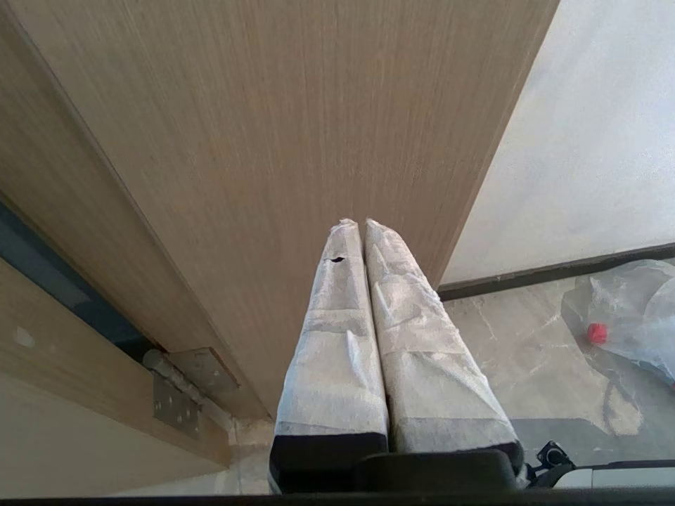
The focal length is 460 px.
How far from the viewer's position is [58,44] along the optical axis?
0.150 meters

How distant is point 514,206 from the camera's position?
24.02 inches

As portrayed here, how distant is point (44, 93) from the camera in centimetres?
17.3

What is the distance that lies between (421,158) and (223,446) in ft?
1.883

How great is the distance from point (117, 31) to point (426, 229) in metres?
0.199

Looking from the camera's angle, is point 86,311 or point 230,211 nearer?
point 230,211

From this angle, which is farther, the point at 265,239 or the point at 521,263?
the point at 521,263

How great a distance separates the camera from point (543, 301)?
2.664ft

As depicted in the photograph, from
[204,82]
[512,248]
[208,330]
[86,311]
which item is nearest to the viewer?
[204,82]

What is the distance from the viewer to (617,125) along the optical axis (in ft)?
1.663

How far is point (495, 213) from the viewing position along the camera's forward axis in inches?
24.17

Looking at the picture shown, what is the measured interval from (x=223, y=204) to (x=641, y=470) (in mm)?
485

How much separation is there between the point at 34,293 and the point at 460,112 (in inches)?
9.89

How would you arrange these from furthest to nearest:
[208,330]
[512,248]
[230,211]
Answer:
[512,248], [208,330], [230,211]

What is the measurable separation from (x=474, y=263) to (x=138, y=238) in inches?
22.98

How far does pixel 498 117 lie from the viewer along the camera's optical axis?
217 millimetres

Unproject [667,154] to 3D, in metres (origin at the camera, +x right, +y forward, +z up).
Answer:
(0.408, 0.580, 0.121)

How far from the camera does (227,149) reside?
203mm

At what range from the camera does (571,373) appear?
0.748 metres

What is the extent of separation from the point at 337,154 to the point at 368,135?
17 mm

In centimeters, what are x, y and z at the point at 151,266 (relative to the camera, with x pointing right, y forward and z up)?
(-12.1, 29.3, -0.8)

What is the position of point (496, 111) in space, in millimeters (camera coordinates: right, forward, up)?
(73, 213, 65)

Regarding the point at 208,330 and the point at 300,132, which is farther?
the point at 208,330
